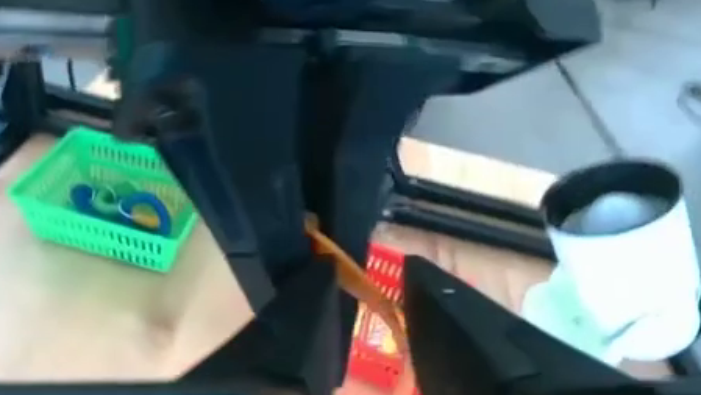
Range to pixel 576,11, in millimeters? Approx. 139 millimeters
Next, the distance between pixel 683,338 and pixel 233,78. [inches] Approx. 19.3 inches
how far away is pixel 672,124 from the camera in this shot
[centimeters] Approx. 330.7 centimeters
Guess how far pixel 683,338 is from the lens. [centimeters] Approx. 44.8 centimeters
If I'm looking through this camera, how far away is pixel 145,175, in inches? Approx. 19.9 inches
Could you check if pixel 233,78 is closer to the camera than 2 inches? Nope
